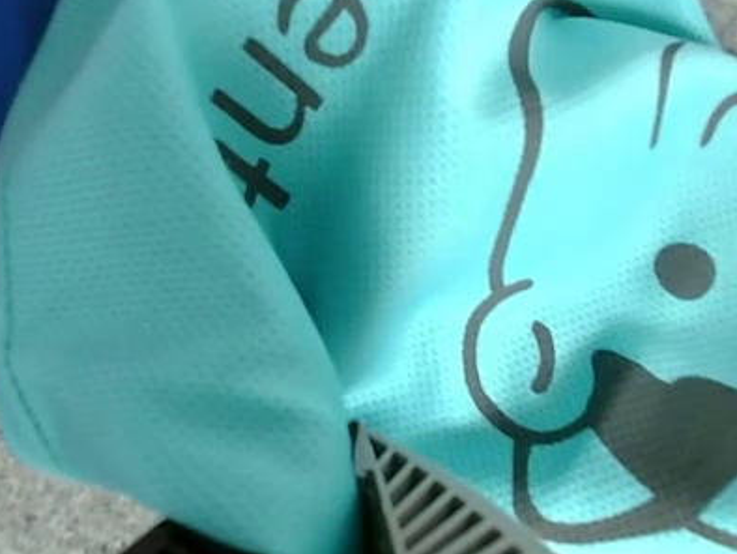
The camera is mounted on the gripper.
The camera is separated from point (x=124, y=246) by 10.8 centimetres.
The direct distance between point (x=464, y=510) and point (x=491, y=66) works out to 6.9 centimetres.
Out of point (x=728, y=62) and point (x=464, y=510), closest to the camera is point (x=464, y=510).
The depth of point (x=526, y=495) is 14.1 centimetres.
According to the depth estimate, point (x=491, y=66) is 13.2 centimetres from the camera.
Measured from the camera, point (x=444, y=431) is 14.1 centimetres away.
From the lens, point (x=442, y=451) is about 14.1 centimetres away.
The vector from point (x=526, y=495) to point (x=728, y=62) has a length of 7.9 centimetres.
